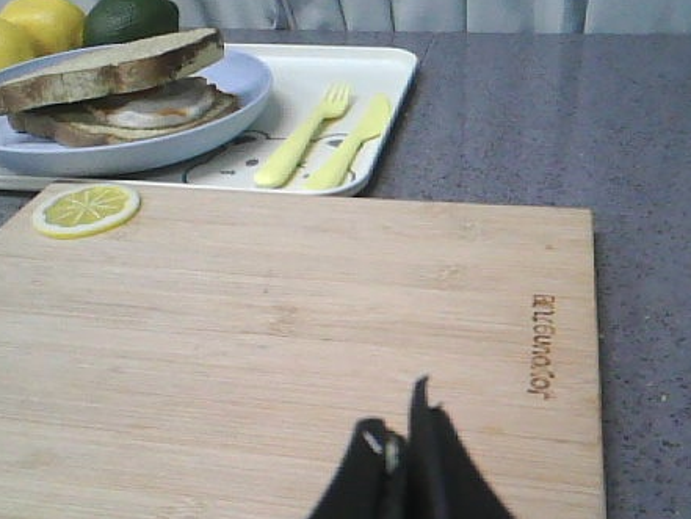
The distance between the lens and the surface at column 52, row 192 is 48 cm.
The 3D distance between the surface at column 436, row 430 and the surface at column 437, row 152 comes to 44 cm.
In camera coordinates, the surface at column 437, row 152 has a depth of 53 cm.
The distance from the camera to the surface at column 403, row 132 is 56 cm.
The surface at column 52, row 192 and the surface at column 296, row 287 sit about 19 cm from each other.
